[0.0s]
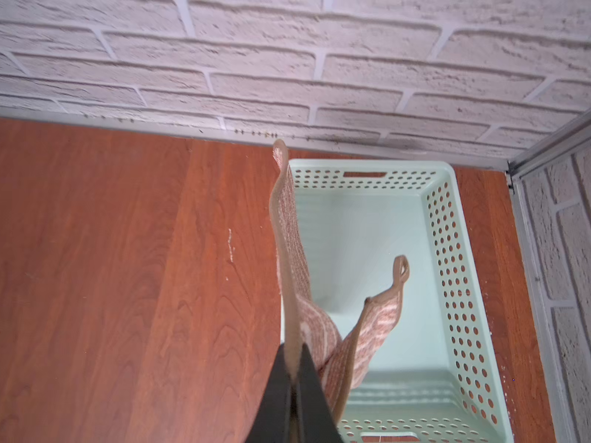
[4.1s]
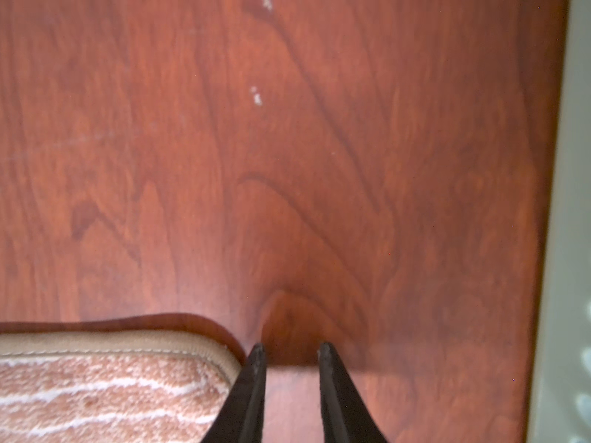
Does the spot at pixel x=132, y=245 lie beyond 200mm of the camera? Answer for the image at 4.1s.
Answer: No
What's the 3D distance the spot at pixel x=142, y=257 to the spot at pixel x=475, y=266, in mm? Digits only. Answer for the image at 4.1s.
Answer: 125
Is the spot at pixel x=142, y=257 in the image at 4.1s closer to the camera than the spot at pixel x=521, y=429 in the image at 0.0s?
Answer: Yes
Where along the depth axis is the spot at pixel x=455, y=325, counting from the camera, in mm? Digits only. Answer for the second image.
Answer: 94
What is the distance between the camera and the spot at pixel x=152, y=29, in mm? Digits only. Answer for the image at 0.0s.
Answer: 316
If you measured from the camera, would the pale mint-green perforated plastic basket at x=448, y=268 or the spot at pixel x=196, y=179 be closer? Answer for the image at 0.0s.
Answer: pale mint-green perforated plastic basket at x=448, y=268
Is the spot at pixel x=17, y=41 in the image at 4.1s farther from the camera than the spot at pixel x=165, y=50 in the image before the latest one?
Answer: No
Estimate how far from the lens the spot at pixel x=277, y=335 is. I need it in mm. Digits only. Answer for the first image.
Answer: 376
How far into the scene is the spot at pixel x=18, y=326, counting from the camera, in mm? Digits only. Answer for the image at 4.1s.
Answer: 101
